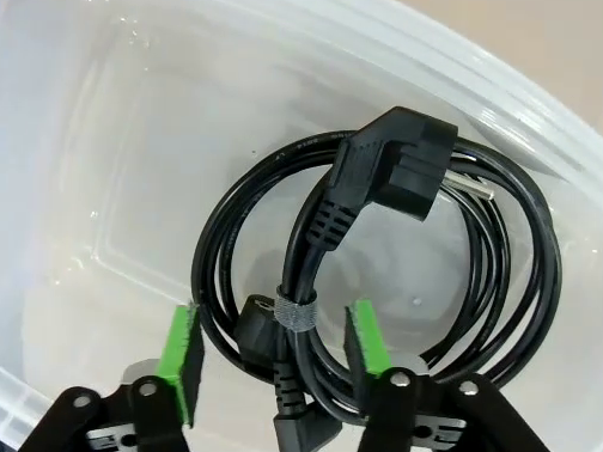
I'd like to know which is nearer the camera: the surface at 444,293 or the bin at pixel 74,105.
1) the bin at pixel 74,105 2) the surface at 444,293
1)
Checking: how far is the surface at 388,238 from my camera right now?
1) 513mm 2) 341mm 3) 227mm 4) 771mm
3)
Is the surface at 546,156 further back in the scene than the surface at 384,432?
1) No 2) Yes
2)
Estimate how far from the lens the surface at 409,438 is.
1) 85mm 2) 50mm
1)
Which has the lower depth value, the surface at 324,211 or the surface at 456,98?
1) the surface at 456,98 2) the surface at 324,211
2)
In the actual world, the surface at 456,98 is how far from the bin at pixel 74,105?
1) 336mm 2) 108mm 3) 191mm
3)
